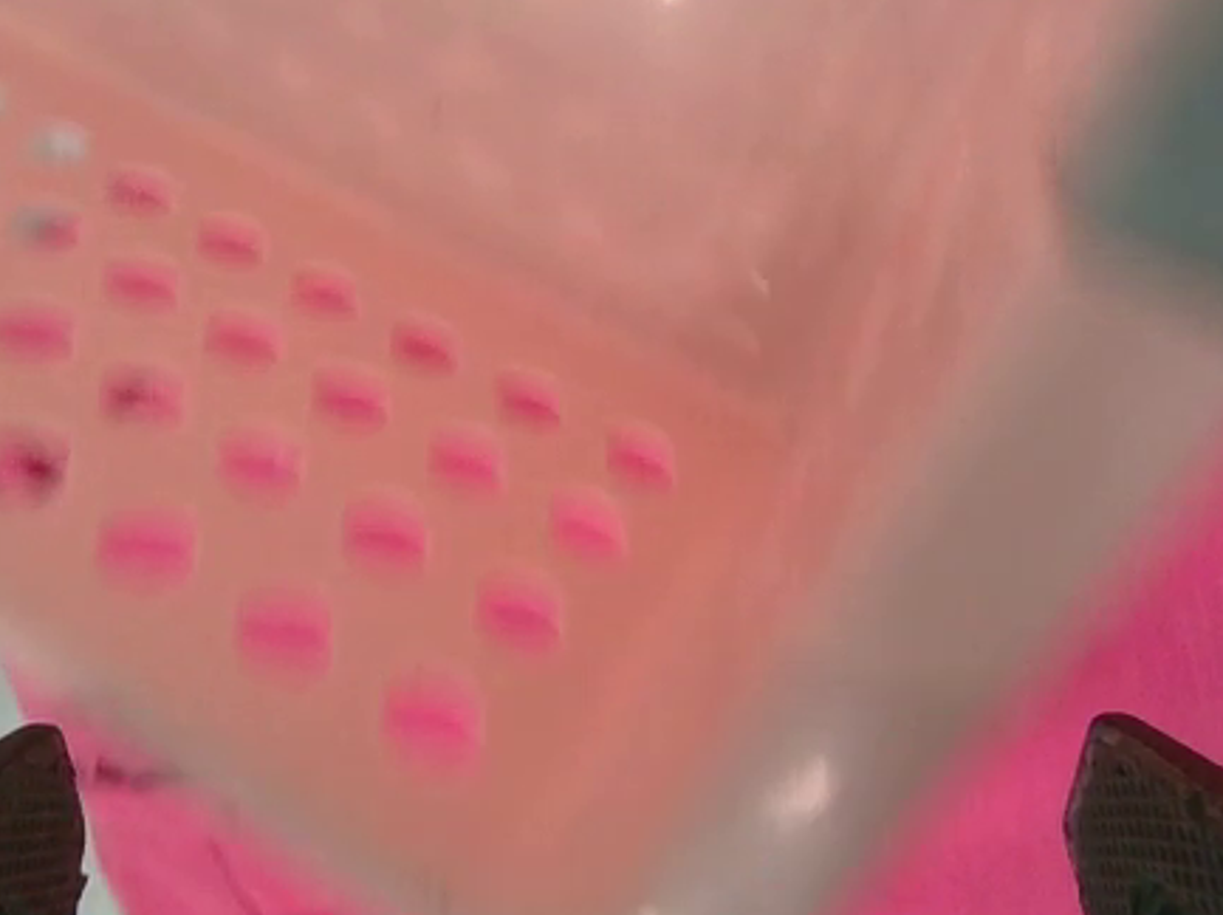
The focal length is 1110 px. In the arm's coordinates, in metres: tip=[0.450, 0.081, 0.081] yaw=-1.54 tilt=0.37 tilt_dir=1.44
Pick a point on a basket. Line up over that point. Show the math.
Basket: at (365, 139)
Going straight down, the gripper lands at: (740, 473)
Error right in the picture ≈ -0.059 m
Error up in the picture ≈ 0.040 m
Picture right, in the arm's axes = (cos(yaw), sin(yaw)) = (cos(-1.54), sin(-1.54)) = (0.031, -1.000)
Picture up, in the arm's axes = (-sin(yaw), cos(yaw)) = (1.000, 0.031)
Move = error right × picture right + error up × picture up = -0.059 × (0.031, -1.000) + 0.040 × (1.000, 0.031) = (0.038, 0.060) m
Target = tip + move = (0.450, 0.081) + (0.038, 0.060) = (0.488, 0.141) m
Distance to move = √(0.038² + 0.060²) = 0.071 m
Lined up already (within 0.02 m)? 0.071 ≥ 0.02, so no
